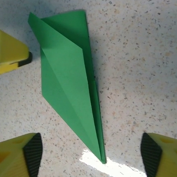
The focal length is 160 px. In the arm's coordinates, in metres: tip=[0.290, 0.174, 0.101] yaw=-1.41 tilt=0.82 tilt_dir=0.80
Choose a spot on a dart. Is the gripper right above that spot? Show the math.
Dart: at (68, 88)
Going straight down, the gripper lands at: (139, 125)
Offset right in the picture ≈ -0.079 m
Offset up in the picture ≈ 0.044 m
Picture right, in the arm's axes = (cos(yaw), sin(yaw)) = (cos(-1.41), sin(-1.41)) = (0.160, -0.987)
Picture up, in the arm's axes = (-sin(yaw), cos(yaw)) = (0.987, 0.160)
Move = offset right × picture right + offset up × picture up = -0.079 × (0.160, -0.987) + 0.044 × (0.987, 0.160) = (0.031, 0.085) m
Goal = tip + move = (0.290, 0.174) + (0.031, 0.085) = (0.321, 0.259) m
Distance to move = √(0.031² + 0.085²) = 0.090 m
Lined up (within 0.02 m)? 0.090 ≥ 0.02, so no
